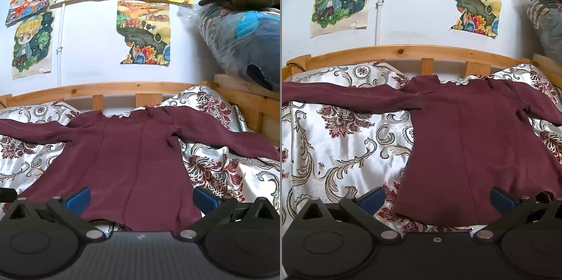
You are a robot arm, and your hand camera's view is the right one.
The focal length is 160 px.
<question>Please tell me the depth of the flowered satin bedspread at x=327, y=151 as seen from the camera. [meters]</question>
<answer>0.270 meters</answer>
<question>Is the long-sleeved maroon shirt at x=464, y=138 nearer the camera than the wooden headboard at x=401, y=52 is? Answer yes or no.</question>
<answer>yes</answer>
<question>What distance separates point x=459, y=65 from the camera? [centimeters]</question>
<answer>61.2 centimeters</answer>
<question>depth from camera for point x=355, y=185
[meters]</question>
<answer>0.248 meters</answer>
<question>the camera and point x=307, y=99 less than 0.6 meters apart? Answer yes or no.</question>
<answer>yes</answer>
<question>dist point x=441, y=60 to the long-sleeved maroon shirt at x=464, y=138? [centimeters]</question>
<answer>38.8 centimeters</answer>
